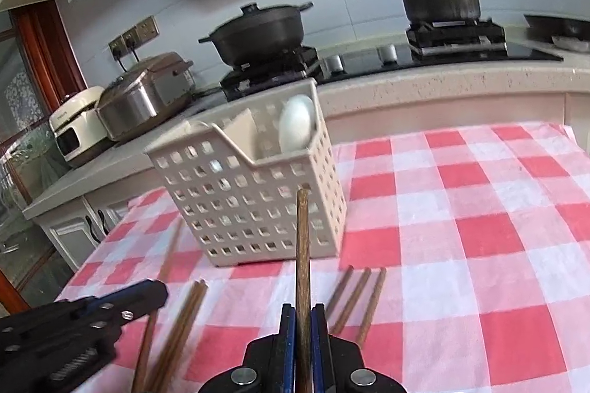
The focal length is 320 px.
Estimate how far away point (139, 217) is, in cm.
54.7
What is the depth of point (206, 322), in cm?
27.4
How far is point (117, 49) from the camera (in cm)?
97.4
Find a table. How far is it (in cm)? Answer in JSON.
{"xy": [532, 268], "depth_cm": 20.5}
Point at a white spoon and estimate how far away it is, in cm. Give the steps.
Pixel: (297, 122)
Edges: (278, 123), (314, 123)
Apparent size = 314 - 278 = 36 px
Actual size ≈ 3.2 cm
Depth = focal length * actual size / apparent size = 320 * 3.2 / 36 = 28.4 cm
